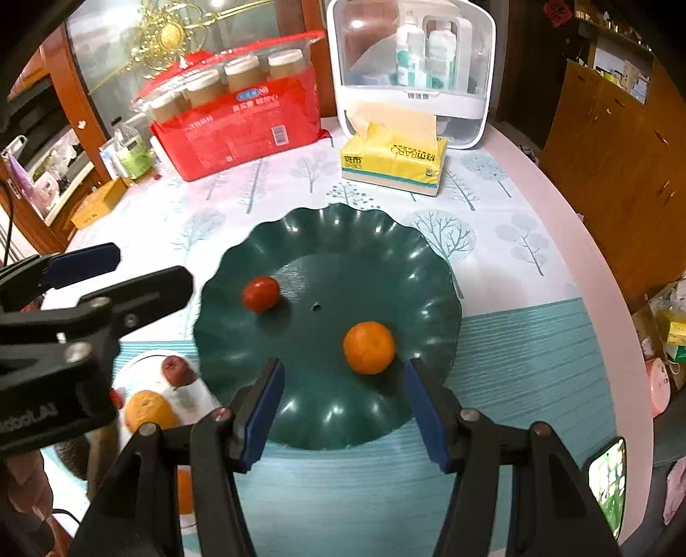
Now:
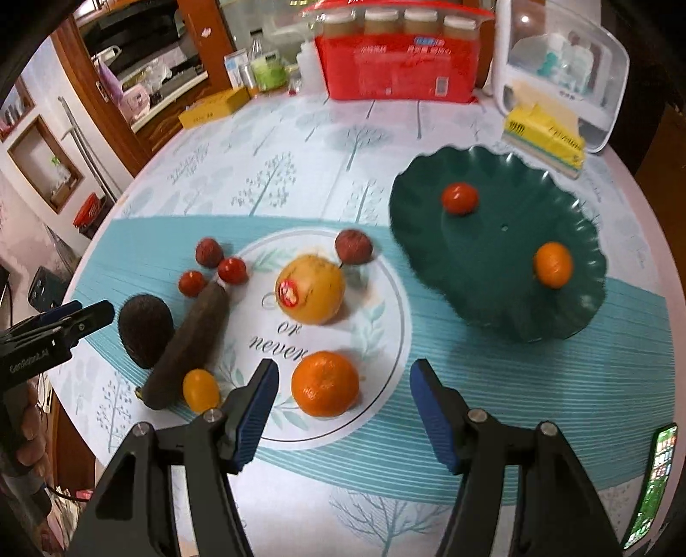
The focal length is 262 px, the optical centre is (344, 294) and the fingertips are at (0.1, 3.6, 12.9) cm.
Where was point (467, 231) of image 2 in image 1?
[272, 328]
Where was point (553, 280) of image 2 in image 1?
[367, 367]
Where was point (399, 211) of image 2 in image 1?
[206, 324]
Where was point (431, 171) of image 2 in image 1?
[242, 262]
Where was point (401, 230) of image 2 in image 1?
[203, 352]
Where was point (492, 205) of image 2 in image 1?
[307, 282]
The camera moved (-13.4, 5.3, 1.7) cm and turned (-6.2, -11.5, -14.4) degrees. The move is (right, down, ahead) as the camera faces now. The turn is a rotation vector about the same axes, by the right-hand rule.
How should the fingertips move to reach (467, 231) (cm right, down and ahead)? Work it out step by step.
Match in image 1: (272, 328)
Lens distortion: too large to triangulate
Depth by eye ≈ 22.1 cm
Right of the camera ≈ 11.5 cm
Down from the camera ≈ -5.9 cm
From the fingertips = (right, down, depth) - fingertips = (11.5, -5.9, 22.1) - (0.1, 3.6, 12.9) = (11.4, -9.5, 9.2) cm
Between the fingers? no
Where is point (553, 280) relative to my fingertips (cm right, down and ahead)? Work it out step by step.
Match in image 1: (367, 367)
Lens distortion: too large to triangulate
Depth by eye ≈ 16.5 cm
Right of the camera ≈ 17.2 cm
Down from the camera ≈ -1.1 cm
From the fingertips = (right, down, depth) - fingertips = (17.2, -1.1, 16.5) - (0.1, 3.6, 12.9) = (17.1, -4.7, 3.6) cm
Between the fingers? no
